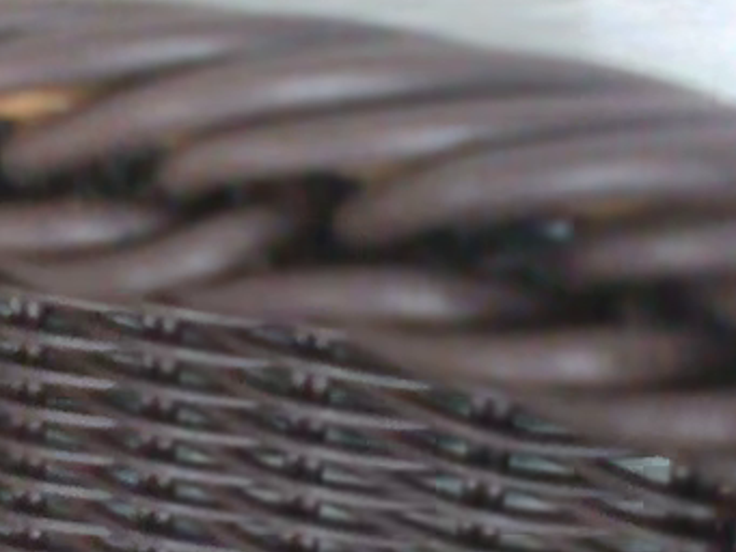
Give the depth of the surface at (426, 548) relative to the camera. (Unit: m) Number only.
0.171
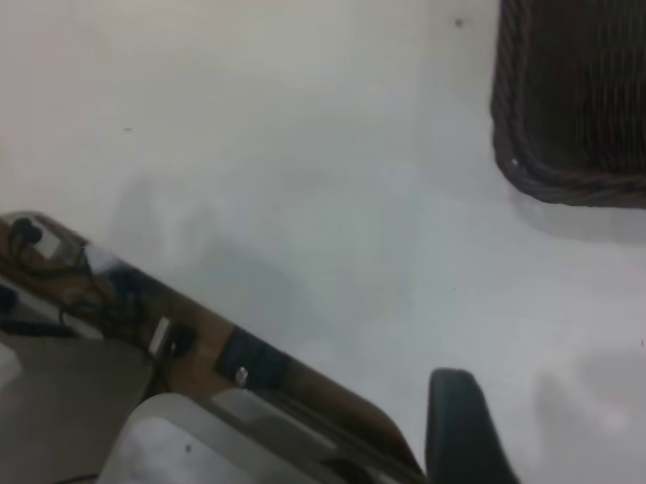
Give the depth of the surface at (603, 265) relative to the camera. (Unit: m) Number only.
0.376
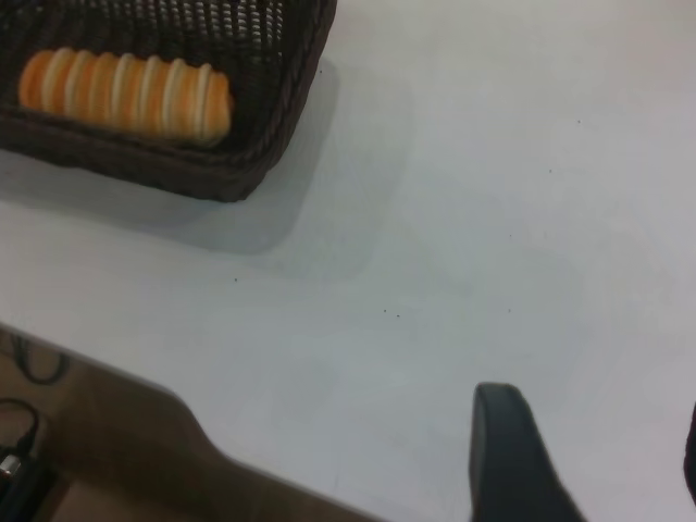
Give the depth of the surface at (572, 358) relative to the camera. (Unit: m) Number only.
0.453
